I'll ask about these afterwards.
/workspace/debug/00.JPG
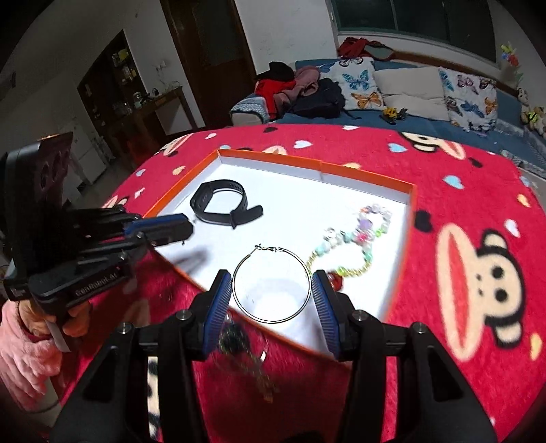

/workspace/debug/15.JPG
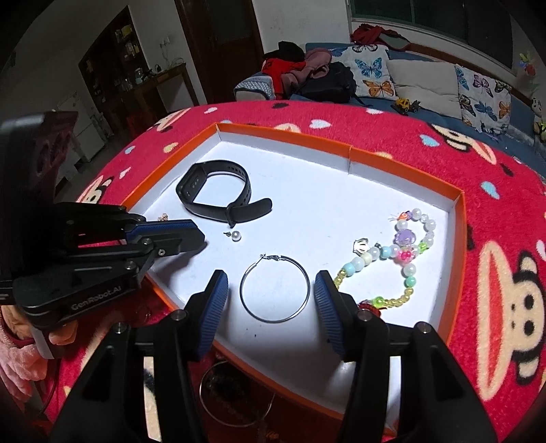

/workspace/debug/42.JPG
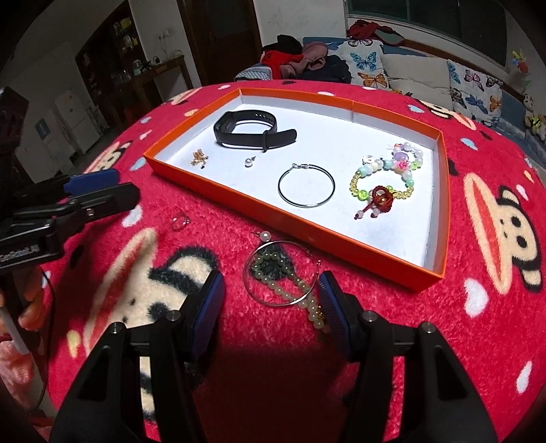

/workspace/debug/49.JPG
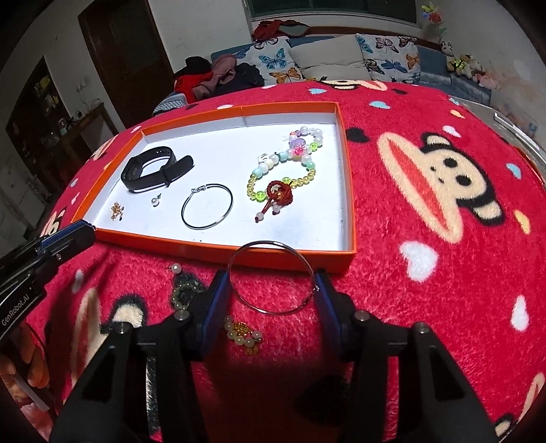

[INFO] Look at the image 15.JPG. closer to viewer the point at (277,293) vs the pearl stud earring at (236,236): The point at (277,293).
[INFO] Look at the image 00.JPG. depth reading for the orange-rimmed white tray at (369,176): 218 mm.
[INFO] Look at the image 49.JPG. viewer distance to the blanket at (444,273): 107 mm.
